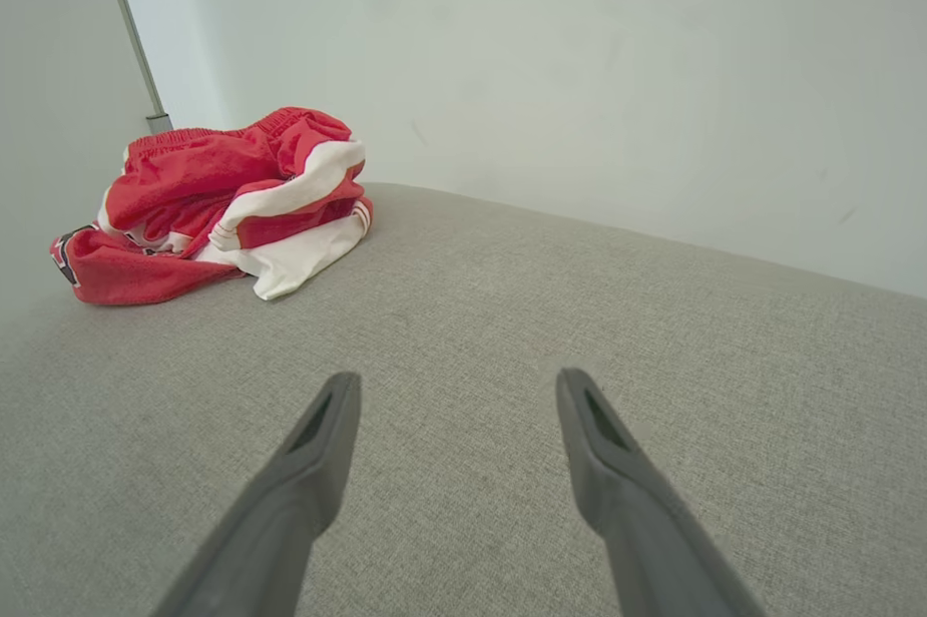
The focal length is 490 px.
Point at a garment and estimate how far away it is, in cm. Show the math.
Pixel: (240, 202)
Edge pixels: (51, 248), (361, 186)
Apparent size = √((361 - 51)² + (248 - 186)²) = 316 px
True size ≈ 23.1 cm
Distance = focal length · true size / apparent size = 490 · 23.1 / 316 = 35.8 cm
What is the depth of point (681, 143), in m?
0.55
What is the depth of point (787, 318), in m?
0.29
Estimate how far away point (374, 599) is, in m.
0.18
